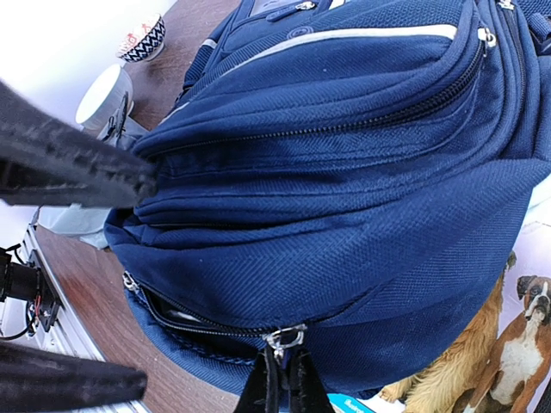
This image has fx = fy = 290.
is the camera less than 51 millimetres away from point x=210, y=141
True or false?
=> false
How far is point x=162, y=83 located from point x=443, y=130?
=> 455 millimetres
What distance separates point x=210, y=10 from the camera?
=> 466 millimetres
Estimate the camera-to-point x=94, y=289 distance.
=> 318 millimetres
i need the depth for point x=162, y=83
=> 421 millimetres
